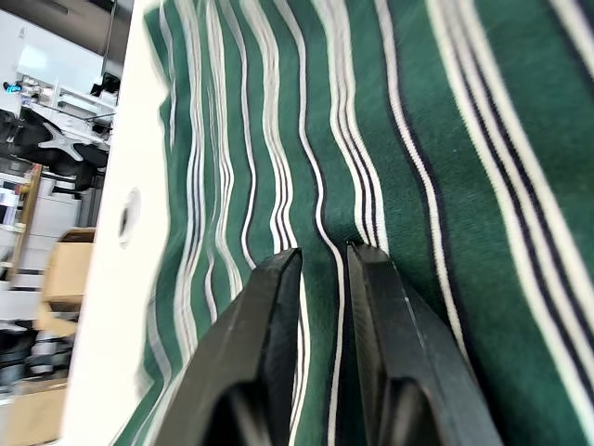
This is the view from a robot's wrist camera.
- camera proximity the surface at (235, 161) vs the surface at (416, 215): The surface at (416, 215).
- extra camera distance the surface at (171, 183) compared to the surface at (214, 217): 82 millimetres.
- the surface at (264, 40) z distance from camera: 151 millimetres.
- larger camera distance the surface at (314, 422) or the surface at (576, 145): The surface at (314, 422).
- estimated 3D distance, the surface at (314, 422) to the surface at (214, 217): 121 millimetres.
